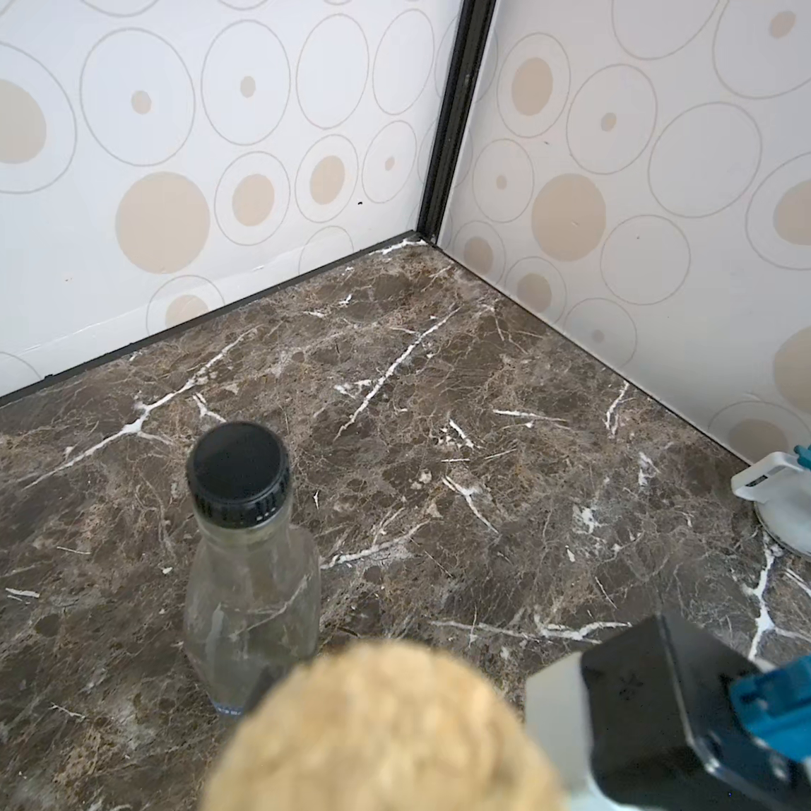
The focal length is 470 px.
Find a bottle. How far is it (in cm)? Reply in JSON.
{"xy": [252, 598], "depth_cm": 16.7}
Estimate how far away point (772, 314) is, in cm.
51.6
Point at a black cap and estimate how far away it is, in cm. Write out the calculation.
Location: (238, 469)
Endpoints: (238, 422), (238, 528)
Apparent size = 528 − 422 = 106 px
Physical size ≈ 2.9 cm
Distance from the camera = focal length × physical size ÷ apparent size = 470 × 2.9 ÷ 106 = 12.9 cm
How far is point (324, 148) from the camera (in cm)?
59.2
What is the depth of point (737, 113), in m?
0.469
